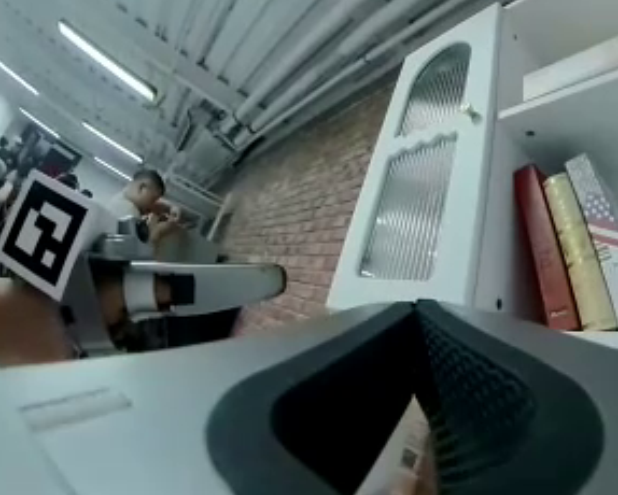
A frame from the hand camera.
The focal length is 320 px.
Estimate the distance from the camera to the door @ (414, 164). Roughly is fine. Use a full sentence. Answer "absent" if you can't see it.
As far as I can tell, the door @ (414, 164) is 0.5 m from the camera.
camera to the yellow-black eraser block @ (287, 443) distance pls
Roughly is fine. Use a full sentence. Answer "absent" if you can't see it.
absent
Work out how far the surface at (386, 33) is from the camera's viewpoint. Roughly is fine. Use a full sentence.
The surface at (386, 33) appears at a camera distance of 1.3 m.
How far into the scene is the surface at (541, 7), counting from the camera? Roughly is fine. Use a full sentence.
The surface at (541, 7) has a depth from the camera of 0.4 m.
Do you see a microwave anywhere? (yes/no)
no
